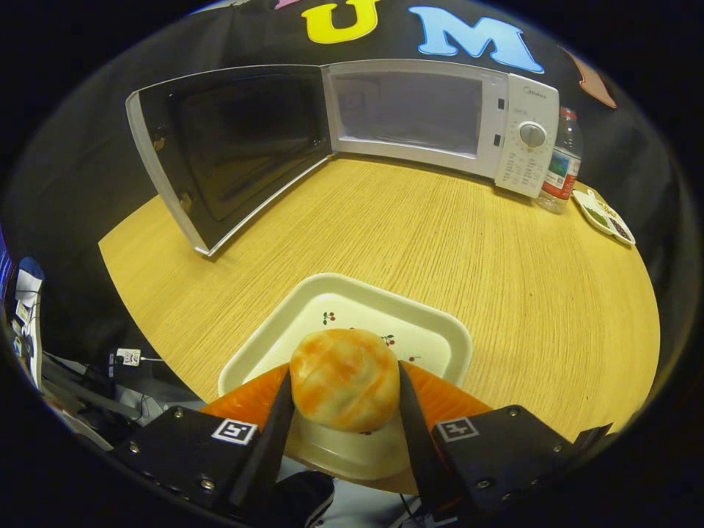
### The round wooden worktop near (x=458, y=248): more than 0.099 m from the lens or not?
Yes

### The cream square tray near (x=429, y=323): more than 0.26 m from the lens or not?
No

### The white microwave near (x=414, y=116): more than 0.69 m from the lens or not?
No

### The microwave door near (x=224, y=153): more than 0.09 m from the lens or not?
Yes

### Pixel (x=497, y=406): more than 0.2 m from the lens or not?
No

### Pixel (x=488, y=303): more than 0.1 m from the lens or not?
Yes

